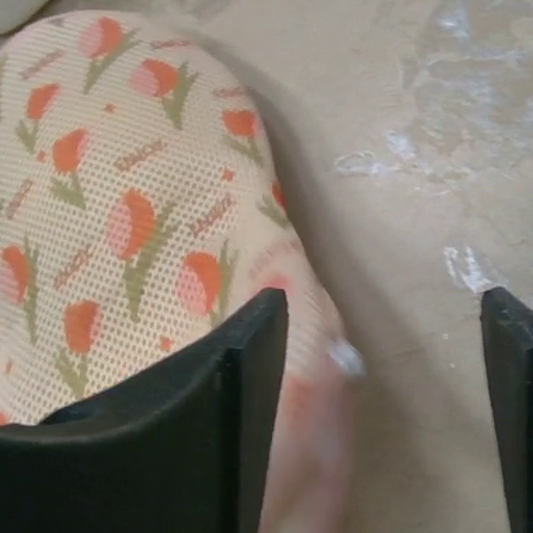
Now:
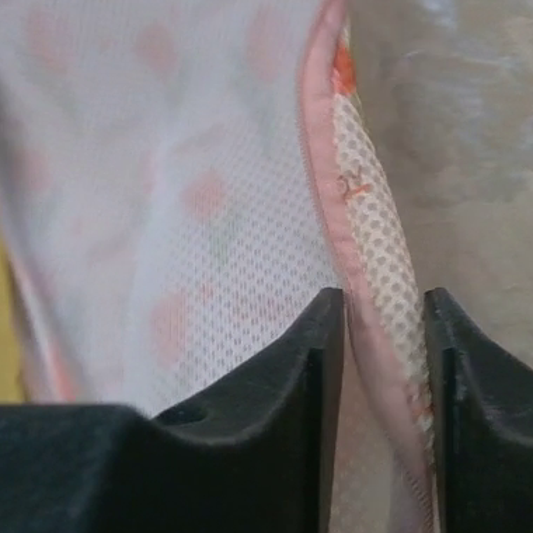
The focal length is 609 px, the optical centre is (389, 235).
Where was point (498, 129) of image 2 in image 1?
[505, 109]
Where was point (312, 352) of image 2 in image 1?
on the gripper
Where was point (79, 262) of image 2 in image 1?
hidden
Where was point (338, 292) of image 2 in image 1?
moved
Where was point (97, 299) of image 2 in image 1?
hidden
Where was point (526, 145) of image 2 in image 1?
[531, 117]
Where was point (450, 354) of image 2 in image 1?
on the gripper
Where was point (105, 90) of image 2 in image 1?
hidden
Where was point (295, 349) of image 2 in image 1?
on the gripper
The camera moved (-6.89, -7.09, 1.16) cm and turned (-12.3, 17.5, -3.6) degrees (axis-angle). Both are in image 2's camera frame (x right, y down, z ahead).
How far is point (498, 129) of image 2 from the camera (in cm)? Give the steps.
Match in image 1: (505, 109)
Lens distortion: small
With the camera's turn undone = (505, 109) rotated by (12.3, -17.5, 3.6) degrees = (331, -32)
Disparity in x = 331 − 498 = -167 px
Pixels from centre = 331 − 389 = -58 px
Depth = (focal length × move right − pixels from centre × move ahead) ÷ disparity = (609 × (-6.89) − (-58) × 1.16) ÷ (-167) = (-4196.01 − (-67.28)) ÷ (-167) = -4128.73 ÷ (-167) = 24.7 cm
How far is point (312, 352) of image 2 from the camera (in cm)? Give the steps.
Match in image 1: it moves with the camera, so can't triangulate
Depth ≈ 10.0 cm
